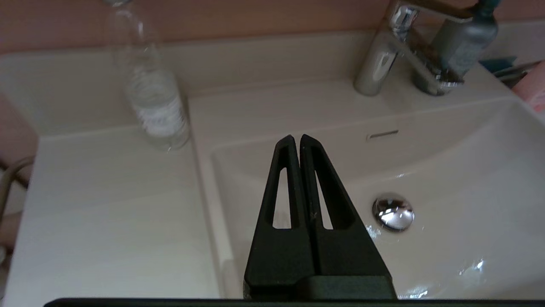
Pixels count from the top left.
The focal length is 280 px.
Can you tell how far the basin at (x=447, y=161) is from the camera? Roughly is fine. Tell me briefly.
Somewhere near 20 inches.
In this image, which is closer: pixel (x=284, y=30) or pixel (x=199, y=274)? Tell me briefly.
The nearer one is pixel (x=199, y=274).
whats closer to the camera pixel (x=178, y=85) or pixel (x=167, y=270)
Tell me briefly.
Pixel (x=167, y=270) is closer to the camera.
